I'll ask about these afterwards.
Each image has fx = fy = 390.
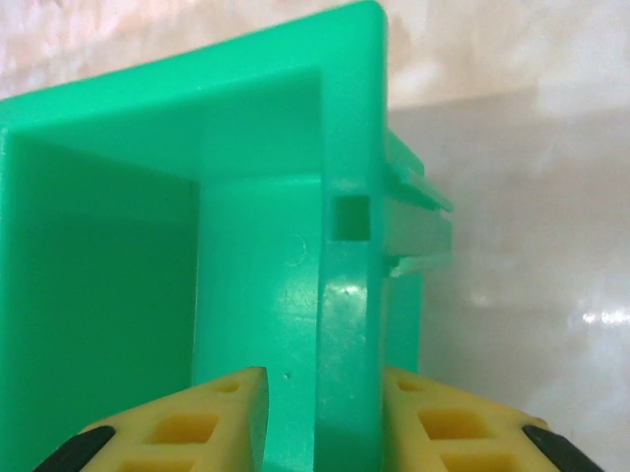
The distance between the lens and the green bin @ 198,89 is 8.5cm.
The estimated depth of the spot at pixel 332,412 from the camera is 6.7cm.
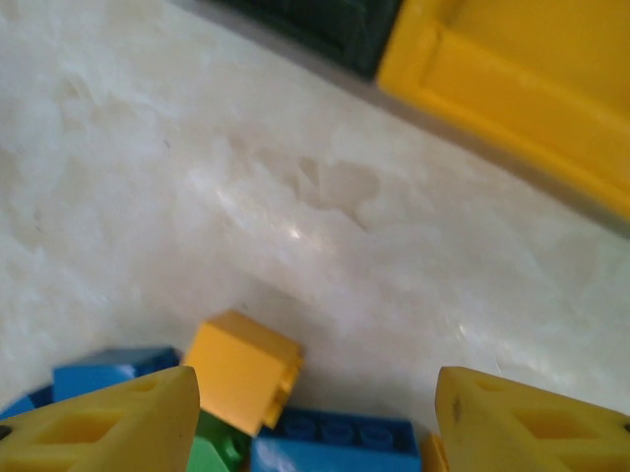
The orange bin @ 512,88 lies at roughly 12.8cm from the camera.
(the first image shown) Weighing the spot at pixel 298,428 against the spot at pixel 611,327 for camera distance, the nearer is the spot at pixel 611,327.
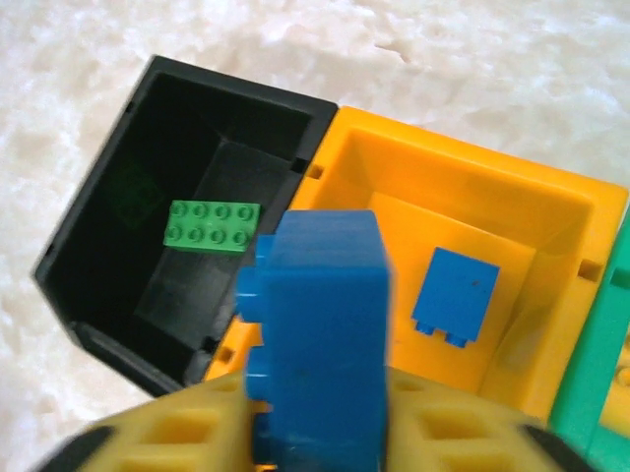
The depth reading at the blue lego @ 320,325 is 6.1cm.
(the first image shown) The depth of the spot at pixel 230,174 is 16.0cm.
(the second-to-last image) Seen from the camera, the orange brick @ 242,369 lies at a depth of 15.1cm.
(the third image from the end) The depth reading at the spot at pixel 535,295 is 12.6cm.
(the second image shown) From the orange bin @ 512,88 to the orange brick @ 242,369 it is 14.0cm.
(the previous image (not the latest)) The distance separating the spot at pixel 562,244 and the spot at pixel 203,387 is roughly 16.2cm.
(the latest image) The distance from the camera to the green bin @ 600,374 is 12.7cm.
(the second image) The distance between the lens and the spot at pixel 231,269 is 18.5cm.
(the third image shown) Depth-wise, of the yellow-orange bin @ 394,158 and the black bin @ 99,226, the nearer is the yellow-orange bin.
